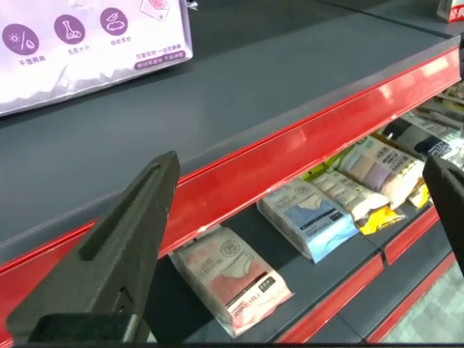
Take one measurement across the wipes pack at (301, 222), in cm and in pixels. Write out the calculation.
Actual span ~ 12.7 cm
Endpoints: (287, 237), (327, 197)
Span in pixels = sqrt((327 - 287)**2 + (237 - 197)**2) = 57 px
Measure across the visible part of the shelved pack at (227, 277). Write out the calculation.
Actual span ~ 12.8 cm
Endpoints: (201, 299), (257, 254)
Span in pixels = sqrt((257 - 201)**2 + (299 - 254)**2) = 72 px
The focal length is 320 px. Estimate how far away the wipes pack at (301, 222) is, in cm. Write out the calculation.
Depth = focal length * actual span / span in pixels = 320 * 12.7 / 57 = 71.3 cm
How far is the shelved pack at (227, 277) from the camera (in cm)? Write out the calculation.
Depth = focal length * actual span / span in pixels = 320 * 12.8 / 72 = 56.9 cm
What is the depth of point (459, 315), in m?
1.086
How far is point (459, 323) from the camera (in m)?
1.069
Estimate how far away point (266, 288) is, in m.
0.548
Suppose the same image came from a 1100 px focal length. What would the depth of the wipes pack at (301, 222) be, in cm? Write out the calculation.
Depth = focal length * actual span / span in pixels = 1100 * 12.7 / 57 = 245.1 cm
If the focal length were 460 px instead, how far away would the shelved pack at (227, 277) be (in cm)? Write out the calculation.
Depth = focal length * actual span / span in pixels = 460 * 12.8 / 72 = 81.8 cm
